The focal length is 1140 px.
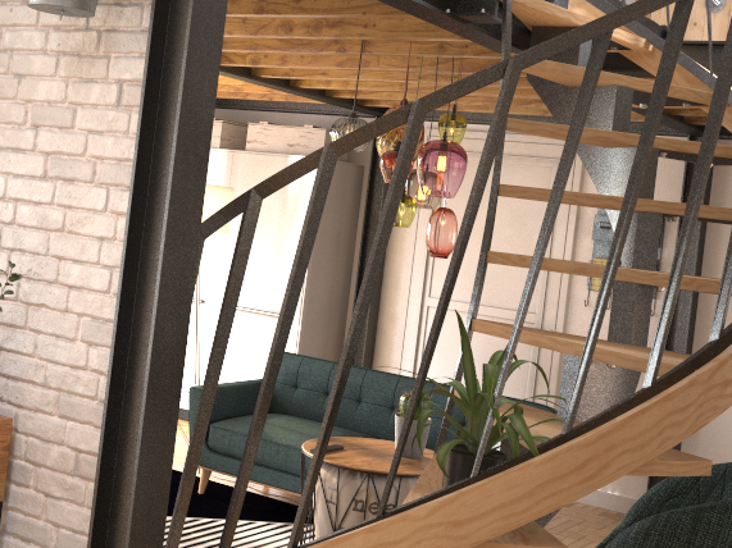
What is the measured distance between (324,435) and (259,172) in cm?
524

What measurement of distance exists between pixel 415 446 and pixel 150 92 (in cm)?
257

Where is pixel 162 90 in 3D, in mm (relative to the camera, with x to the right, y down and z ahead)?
(-523, -472, 2888)

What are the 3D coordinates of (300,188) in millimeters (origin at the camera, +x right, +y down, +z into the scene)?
(-449, -586, 7770)

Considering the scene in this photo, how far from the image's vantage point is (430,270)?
25.8ft

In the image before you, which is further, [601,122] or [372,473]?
[372,473]

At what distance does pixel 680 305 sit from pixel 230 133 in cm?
340

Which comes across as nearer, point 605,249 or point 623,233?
point 623,233

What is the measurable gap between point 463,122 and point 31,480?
8.76ft

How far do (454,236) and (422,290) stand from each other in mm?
2707

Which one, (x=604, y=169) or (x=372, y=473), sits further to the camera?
(x=372, y=473)

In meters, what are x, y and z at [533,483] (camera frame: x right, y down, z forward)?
(0.40, 0.50, 2.77)

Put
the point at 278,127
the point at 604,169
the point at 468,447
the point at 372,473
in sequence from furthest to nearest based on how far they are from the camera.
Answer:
the point at 278,127 > the point at 372,473 > the point at 604,169 > the point at 468,447

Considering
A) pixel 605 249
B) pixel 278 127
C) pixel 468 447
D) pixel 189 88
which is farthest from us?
pixel 278 127

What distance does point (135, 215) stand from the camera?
2.88 meters

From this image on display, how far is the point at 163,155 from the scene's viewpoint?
9.45ft

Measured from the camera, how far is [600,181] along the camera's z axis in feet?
13.5

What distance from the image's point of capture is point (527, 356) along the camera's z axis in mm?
7485

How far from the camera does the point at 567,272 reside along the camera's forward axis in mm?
3614

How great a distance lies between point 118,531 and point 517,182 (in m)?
5.06

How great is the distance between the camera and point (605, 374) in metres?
3.39

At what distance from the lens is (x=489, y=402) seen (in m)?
2.79

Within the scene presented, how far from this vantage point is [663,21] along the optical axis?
701 centimetres
